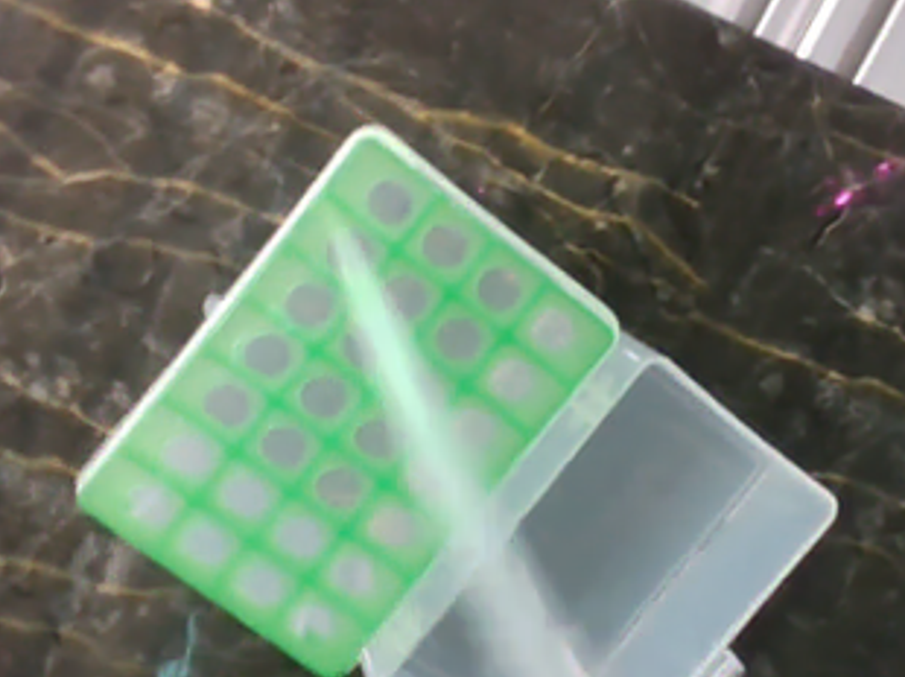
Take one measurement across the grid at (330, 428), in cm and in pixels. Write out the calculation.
Actual span ≈ 12.4 cm
Opposite edges: (200, 591), (496, 222)
Span in pixels = √((496 - 200)² + (591 - 222)²) = 473 px
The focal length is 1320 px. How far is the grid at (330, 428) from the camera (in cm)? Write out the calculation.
Depth = focal length · actual span / span in pixels = 1320 · 12.4 / 473 = 34.6 cm
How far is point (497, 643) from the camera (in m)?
0.48
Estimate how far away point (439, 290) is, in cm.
33.8
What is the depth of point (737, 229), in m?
0.47
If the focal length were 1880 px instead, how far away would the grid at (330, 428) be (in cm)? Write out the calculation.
Depth = focal length · actual span / span in pixels = 1880 · 12.4 / 473 = 49.3 cm
